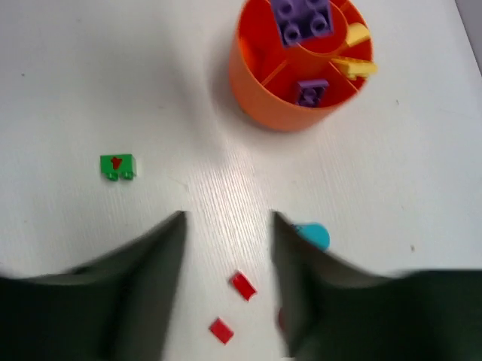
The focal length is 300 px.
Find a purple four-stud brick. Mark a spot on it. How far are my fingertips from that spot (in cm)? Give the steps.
Where the fingertips would meet: pixel (228, 217), depth ≈ 14.9 cm
Purple four-stud brick: pixel (301, 18), depth ≈ 20.9 cm
Forward = object depth - fingertip depth = 20.9 - 14.9 = 6.0 cm
Right of the fingertips ≈ 4.9 cm
Down from the fingertips ≈ -13.6 cm
Straight-line distance = sqrt(forward^2 + right^2 + down^2) = sqrt(6.0^2 + 4.9^2 + (-13.6)^2) = 15.7 cm
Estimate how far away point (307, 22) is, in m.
0.210
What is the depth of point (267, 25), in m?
0.320
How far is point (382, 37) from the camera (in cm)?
43.7
